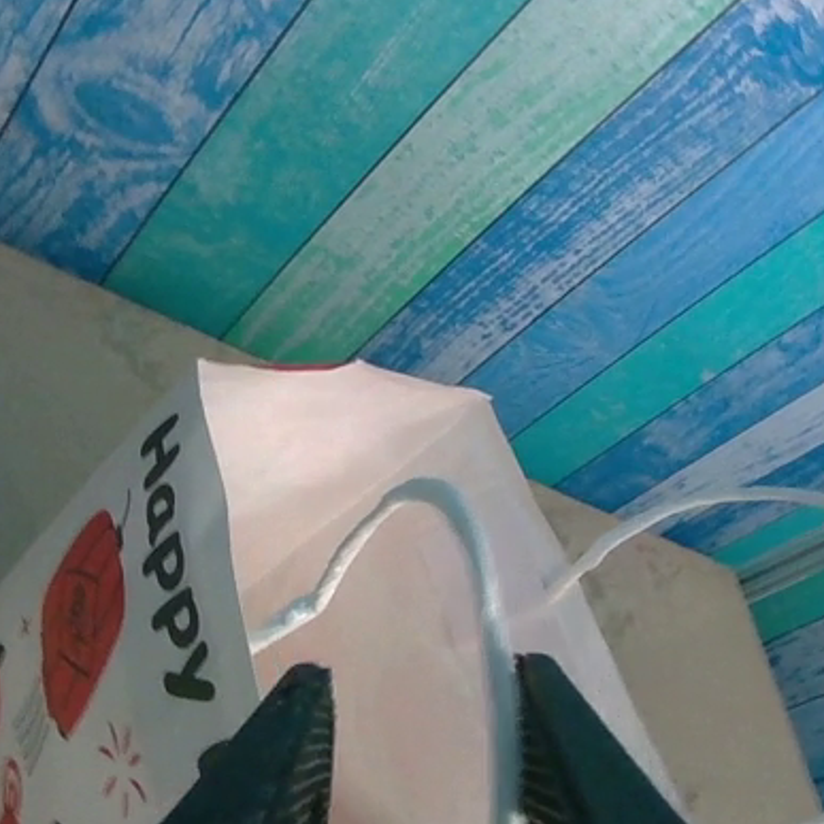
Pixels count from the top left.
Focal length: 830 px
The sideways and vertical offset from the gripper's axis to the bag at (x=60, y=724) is 9.6 centimeters to the left and 10.1 centimeters down.
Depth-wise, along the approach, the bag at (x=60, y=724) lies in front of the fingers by 8.7 centimeters.
